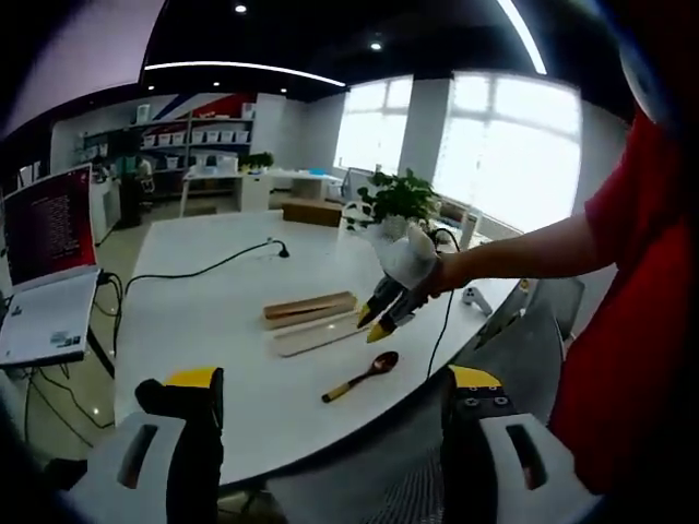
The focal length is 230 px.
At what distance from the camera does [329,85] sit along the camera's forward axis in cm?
411.0

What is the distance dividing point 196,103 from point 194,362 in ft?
19.98

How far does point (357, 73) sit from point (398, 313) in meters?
4.95

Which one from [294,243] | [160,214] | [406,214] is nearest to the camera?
[294,243]

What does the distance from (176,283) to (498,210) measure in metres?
2.77

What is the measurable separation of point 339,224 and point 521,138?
232.6 centimetres

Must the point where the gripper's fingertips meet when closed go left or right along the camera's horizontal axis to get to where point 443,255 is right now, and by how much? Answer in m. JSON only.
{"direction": "right", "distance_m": 0.161}

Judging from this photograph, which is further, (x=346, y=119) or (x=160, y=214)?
(x=346, y=119)

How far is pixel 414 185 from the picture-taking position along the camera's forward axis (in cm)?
110.4

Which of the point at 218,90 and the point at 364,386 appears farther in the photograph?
the point at 218,90

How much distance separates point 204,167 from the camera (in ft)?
9.51

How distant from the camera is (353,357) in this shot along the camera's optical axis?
0.44 meters

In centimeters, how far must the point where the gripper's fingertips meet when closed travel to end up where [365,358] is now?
34.7

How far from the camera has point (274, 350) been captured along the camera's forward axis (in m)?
0.42

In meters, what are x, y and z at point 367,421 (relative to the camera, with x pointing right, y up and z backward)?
(0.041, -0.253, -0.308)

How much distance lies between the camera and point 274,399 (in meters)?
0.32

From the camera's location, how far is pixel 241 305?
1.690ft

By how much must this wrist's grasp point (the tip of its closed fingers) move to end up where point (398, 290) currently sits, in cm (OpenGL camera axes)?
(9.2, 0.9, -23.6)

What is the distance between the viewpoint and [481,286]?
2.778 ft

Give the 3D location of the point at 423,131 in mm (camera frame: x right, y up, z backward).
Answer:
(1120, 1840, -2668)

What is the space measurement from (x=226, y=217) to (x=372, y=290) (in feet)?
2.79

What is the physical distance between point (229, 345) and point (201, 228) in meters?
0.71

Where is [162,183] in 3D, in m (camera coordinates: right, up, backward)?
(-4.119, 1.850, -3.855)

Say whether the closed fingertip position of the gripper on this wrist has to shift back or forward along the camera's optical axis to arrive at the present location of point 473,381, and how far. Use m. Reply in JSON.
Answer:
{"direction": "back", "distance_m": 0.039}

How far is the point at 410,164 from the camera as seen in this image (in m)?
2.96

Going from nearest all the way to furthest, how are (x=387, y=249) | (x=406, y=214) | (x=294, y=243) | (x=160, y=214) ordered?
1. (x=387, y=249)
2. (x=294, y=243)
3. (x=406, y=214)
4. (x=160, y=214)

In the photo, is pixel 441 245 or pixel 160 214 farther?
pixel 160 214
